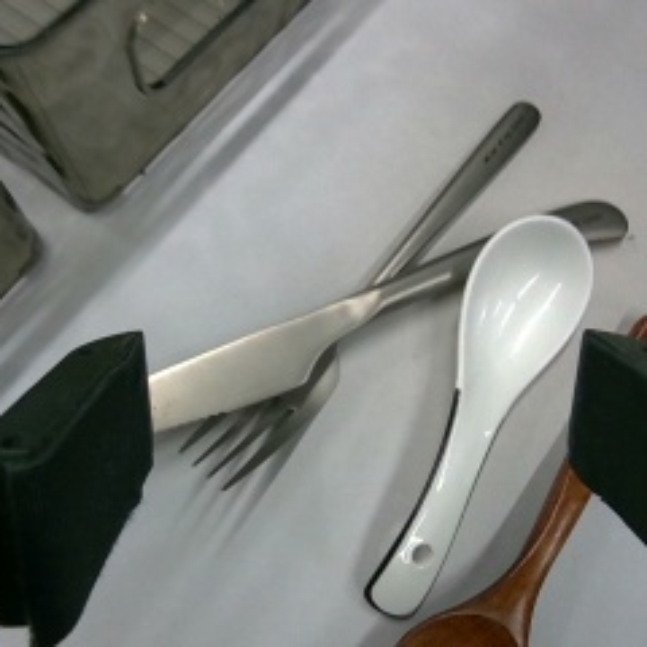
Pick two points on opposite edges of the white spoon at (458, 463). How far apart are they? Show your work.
True span: about 13.4 cm
Edges: (398, 615), (556, 219)
Apparent span = sqrt((556 - 398)^2 + (615 - 219)^2) = 426 px
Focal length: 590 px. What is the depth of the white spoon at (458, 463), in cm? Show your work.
Depth = focal length * true span / apparent span = 590 * 13.4 / 426 = 18.6 cm
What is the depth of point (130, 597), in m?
0.170
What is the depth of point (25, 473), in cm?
6.3
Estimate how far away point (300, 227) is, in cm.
21.3
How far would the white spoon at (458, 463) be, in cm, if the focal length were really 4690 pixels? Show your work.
Depth = focal length * true span / apparent span = 4690 * 13.4 / 426 = 147.5 cm
